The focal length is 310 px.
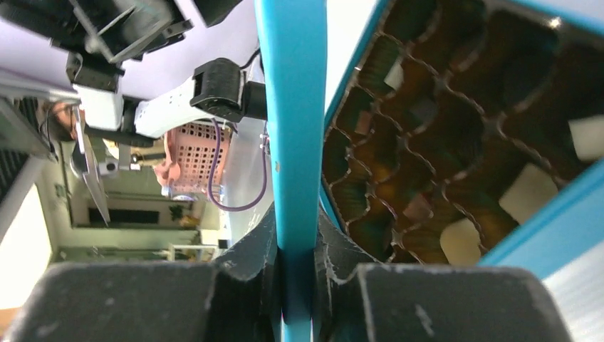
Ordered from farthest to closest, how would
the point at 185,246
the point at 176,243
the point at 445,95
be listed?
the point at 176,243 > the point at 185,246 > the point at 445,95

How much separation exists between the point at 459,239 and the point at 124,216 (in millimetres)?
6202

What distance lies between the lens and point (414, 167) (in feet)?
0.672

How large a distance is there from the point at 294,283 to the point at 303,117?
0.053 meters

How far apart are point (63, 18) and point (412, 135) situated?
1.166 feet

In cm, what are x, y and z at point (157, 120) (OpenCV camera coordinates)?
(-26.9, -9.6, 57.4)

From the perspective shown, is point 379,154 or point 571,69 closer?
point 571,69

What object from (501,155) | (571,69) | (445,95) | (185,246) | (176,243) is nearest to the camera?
(571,69)

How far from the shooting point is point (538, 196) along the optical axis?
0.148m

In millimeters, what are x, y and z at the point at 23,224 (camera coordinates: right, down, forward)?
(-3847, 720, 4235)

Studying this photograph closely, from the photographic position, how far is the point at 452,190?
0.165m

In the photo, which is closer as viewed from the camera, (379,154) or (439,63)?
(439,63)

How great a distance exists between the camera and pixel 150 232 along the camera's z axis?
215.87 inches

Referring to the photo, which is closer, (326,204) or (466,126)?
(466,126)

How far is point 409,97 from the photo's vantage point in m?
0.217

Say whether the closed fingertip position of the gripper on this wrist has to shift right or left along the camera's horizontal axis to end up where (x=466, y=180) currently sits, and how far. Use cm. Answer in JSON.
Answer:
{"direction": "right", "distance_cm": 9.0}

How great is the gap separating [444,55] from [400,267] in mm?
201

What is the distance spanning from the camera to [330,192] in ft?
0.891

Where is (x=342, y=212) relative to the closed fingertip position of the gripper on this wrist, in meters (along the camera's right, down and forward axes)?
(0.037, 0.017, 0.108)

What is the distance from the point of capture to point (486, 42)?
0.162m

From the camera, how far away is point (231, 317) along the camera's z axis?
4.6cm

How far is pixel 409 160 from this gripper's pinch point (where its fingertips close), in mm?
96

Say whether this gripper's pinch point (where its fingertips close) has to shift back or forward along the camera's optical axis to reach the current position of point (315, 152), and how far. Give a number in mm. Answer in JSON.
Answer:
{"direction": "back", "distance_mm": 82}

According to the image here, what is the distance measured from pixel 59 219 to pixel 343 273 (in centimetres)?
636.5

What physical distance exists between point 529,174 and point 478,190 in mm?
24

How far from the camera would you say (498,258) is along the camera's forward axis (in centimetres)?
12.7

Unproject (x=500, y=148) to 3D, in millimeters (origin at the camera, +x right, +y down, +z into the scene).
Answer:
(99, -12, 151)
